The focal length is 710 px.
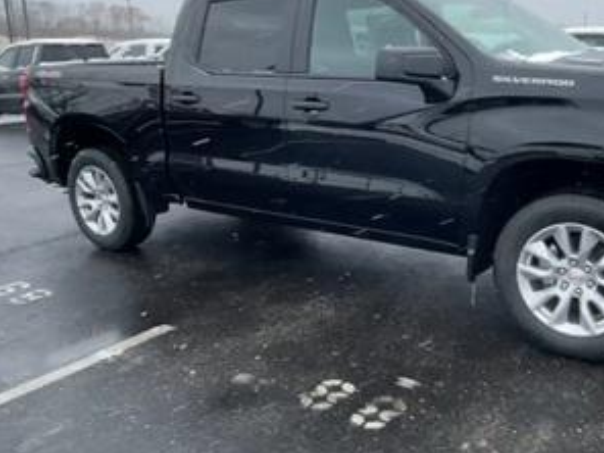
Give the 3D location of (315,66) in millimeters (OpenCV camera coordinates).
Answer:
(86, -1006, 4405)

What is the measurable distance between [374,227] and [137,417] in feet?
5.61

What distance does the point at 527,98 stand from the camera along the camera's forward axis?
3.49 metres

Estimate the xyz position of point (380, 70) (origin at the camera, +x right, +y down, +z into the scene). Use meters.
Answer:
(0.42, -0.84, 3.73)

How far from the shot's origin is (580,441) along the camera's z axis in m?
2.89

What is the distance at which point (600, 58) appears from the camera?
12.4 feet

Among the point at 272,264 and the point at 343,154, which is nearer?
the point at 343,154

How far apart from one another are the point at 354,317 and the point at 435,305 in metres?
0.55

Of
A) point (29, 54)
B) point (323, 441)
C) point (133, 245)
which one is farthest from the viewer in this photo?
point (29, 54)

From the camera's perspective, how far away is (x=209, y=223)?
688 cm

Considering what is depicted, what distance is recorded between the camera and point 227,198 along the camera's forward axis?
5050 millimetres

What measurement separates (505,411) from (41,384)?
2.31 metres

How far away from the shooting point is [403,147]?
13.0 feet

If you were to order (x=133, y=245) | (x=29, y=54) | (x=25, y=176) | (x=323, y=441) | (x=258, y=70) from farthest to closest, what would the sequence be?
(x=29, y=54)
(x=25, y=176)
(x=133, y=245)
(x=258, y=70)
(x=323, y=441)

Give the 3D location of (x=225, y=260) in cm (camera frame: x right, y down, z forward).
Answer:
(-59, 26, 568)

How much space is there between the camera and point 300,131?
4.42m

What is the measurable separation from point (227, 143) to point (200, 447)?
2.33m

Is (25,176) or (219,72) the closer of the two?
(219,72)

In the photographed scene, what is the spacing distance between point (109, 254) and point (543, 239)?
376 cm

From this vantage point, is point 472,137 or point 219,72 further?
point 219,72

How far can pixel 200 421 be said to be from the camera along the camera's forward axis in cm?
330

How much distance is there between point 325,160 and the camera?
435 centimetres

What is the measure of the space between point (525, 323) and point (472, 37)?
5.21 feet
